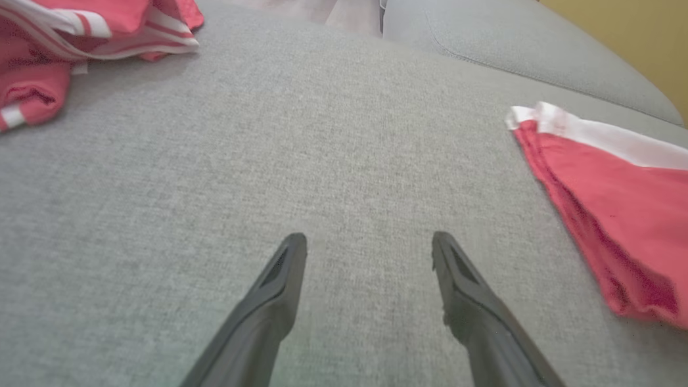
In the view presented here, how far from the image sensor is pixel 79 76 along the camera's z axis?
181 millimetres

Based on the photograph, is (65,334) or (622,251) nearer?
(65,334)

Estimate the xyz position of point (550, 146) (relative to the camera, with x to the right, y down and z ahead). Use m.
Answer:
(0.133, -0.031, 0.199)

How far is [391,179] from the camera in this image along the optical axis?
16.1cm

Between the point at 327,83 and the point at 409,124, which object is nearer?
the point at 409,124

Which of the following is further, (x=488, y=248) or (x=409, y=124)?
(x=409, y=124)

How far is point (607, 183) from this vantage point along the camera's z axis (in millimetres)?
174

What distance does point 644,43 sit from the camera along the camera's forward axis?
29.49 inches

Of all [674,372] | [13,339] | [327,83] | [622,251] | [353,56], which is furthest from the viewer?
[353,56]

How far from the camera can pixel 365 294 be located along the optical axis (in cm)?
11.7

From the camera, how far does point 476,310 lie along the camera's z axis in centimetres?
7.2

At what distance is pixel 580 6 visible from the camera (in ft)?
3.43

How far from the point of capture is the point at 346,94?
215 mm

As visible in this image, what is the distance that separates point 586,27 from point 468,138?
1.17m

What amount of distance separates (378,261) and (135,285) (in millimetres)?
85

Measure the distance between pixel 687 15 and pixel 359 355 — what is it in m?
1.05

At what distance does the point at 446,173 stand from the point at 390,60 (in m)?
0.15

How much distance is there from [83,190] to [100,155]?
0.02 meters

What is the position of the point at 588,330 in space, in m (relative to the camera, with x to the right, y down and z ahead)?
(0.101, 0.057, 0.119)

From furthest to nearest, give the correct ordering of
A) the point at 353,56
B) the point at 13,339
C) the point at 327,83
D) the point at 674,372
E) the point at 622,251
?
the point at 353,56, the point at 327,83, the point at 622,251, the point at 674,372, the point at 13,339

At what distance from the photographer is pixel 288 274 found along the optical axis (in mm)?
83

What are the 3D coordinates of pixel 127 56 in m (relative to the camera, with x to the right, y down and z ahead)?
(-0.123, -0.078, 0.193)

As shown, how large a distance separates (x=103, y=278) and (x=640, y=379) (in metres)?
0.20
